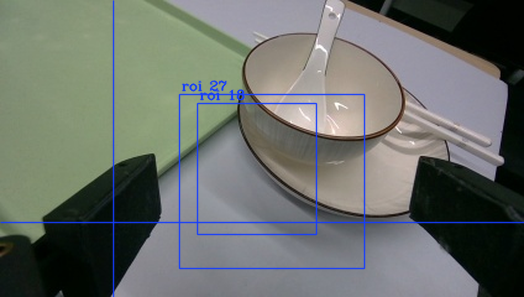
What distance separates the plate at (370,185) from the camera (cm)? Roughly 21.8 cm.
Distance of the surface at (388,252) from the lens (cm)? Roughly 19.4 cm.
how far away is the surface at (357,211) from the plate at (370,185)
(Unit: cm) Roughly 4.1 cm.
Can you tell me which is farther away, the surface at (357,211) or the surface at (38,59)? The surface at (38,59).
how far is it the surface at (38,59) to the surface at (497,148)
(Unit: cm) Roughly 47.7 cm.
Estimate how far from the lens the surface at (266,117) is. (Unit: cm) Roughly 16.8 cm.
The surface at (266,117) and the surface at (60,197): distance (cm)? Roughly 15.1 cm.
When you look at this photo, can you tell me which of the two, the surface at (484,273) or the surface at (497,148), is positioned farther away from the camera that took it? The surface at (497,148).
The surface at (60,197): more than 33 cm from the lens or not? Nope.
